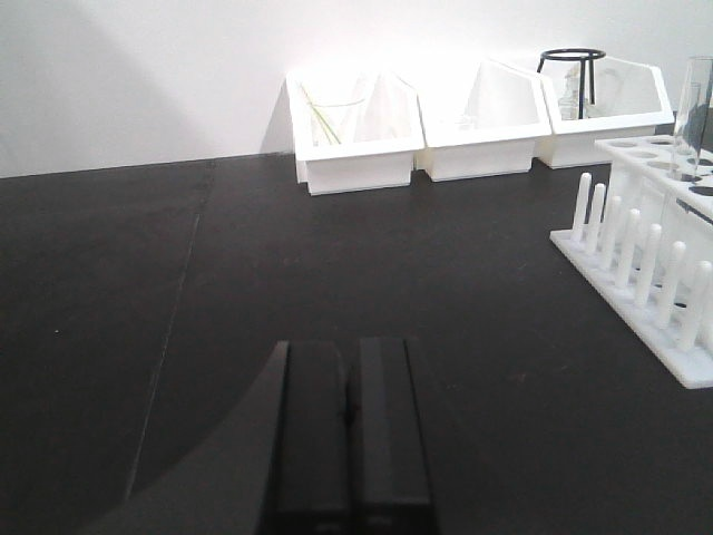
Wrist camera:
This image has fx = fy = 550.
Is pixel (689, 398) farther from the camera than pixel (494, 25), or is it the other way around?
pixel (494, 25)
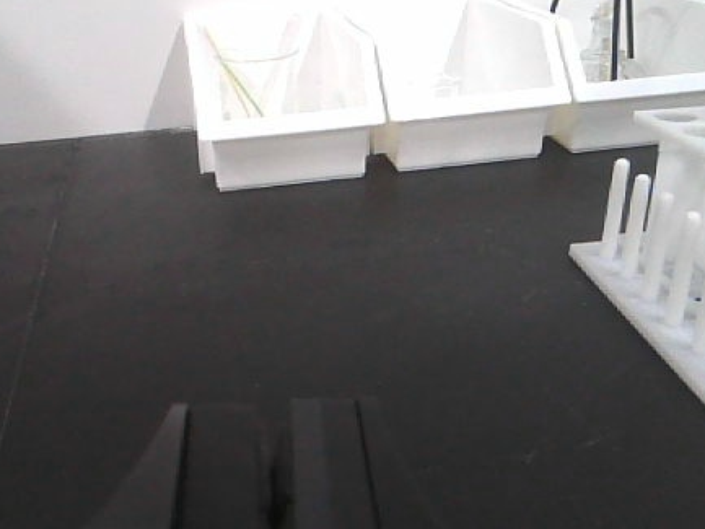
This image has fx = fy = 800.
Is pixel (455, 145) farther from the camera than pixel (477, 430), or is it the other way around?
pixel (455, 145)
